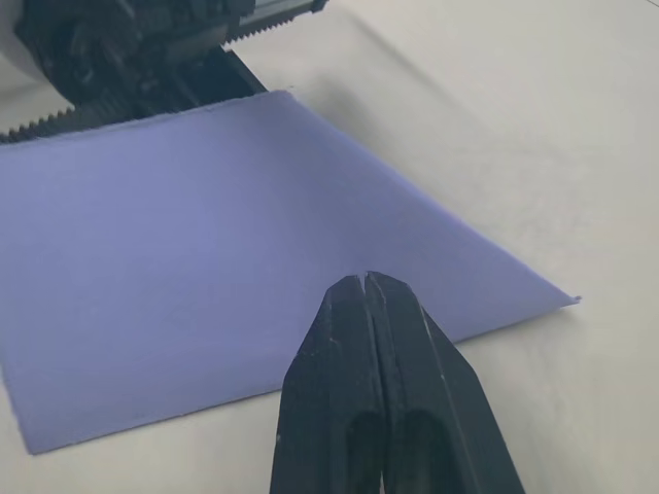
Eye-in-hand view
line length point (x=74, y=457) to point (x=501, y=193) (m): 0.142
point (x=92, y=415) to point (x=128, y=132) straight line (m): 0.079
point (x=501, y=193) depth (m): 0.142
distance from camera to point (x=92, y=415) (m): 0.085
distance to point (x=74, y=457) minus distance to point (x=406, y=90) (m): -0.091
